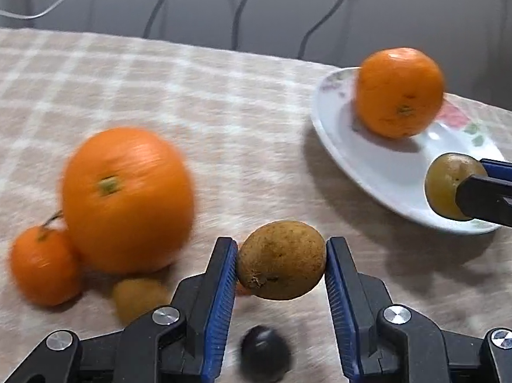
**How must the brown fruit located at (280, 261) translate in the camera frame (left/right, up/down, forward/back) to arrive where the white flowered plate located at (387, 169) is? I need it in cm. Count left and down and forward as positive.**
(-7.9, -2.2, 15.6)

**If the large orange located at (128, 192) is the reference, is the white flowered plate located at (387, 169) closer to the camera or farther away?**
farther

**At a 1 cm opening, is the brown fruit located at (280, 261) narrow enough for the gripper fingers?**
nope

